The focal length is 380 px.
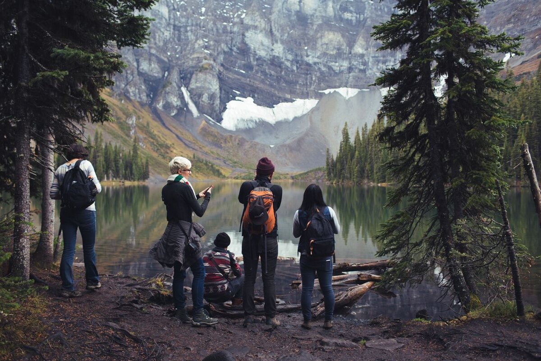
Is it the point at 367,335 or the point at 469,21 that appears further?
the point at 469,21

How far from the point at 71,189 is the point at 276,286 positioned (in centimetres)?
671

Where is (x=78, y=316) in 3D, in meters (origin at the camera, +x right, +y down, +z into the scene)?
(-2.93, 2.07, 5.76)

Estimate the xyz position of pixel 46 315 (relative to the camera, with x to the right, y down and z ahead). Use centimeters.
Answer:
(-318, 192, 536)

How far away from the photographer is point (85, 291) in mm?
7371

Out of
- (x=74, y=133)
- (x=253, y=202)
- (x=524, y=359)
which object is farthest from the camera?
(x=74, y=133)

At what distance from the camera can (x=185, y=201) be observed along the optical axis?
6430 mm

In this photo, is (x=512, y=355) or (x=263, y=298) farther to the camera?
(x=263, y=298)

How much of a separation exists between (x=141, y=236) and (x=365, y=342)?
1902cm

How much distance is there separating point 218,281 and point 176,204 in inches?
89.2

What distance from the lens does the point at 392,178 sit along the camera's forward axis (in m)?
10.2

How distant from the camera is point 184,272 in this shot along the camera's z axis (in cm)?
688

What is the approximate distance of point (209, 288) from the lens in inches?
308

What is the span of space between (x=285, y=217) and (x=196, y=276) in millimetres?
29591

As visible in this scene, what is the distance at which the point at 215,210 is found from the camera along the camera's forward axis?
131ft

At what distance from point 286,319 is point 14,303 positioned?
489 cm

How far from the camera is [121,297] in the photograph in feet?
24.3

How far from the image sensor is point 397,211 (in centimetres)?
949

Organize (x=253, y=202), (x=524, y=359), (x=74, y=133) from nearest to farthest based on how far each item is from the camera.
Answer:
(x=524, y=359) < (x=253, y=202) < (x=74, y=133)

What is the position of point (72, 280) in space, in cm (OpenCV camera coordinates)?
(-361, 181, 688)

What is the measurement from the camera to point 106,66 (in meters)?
6.07

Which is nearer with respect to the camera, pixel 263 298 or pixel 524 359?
pixel 524 359

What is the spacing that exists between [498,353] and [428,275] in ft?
14.5
